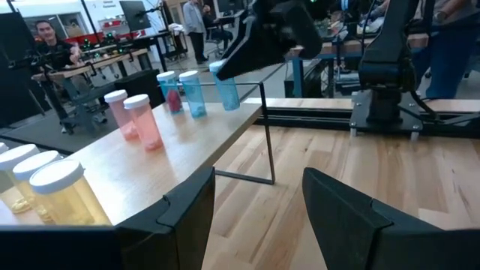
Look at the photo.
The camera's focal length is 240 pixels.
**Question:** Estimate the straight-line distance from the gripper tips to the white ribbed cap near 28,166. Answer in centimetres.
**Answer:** 15.7

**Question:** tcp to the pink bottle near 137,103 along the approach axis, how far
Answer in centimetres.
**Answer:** 15.9

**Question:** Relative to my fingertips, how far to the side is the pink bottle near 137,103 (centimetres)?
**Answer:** left: 12.2

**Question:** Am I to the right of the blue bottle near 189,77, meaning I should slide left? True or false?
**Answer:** true

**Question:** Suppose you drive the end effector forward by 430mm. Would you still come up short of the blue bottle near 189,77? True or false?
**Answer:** false

